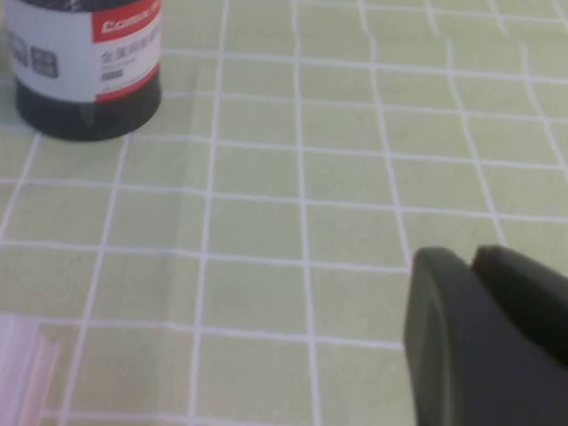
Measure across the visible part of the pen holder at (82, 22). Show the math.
Actual span ~ 7.5 cm
Edge pixels: (6, 21), (160, 21)
Span in the image = 160 - 6 = 154 px
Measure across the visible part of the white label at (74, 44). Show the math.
Actual span ~ 7.6 cm
Edge pixels: (10, 46), (160, 43)
Span in the image = sqrt((160 - 10)**2 + (46 - 43)**2) = 150 px
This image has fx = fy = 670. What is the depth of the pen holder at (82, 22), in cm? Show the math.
Depth = focal length * actual span / span in the image = 670 * 7.5 / 154 = 32.6 cm
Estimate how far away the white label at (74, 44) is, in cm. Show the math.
Depth = focal length * actual span / span in the image = 670 * 7.6 / 150 = 33.9 cm
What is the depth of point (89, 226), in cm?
32.0
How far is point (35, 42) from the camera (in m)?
0.326
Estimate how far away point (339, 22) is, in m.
0.458
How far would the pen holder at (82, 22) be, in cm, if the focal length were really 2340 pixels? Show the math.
Depth = focal length * actual span / span in the image = 2340 * 7.5 / 154 = 114.0 cm
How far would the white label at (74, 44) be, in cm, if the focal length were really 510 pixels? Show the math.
Depth = focal length * actual span / span in the image = 510 * 7.6 / 150 = 25.8 cm
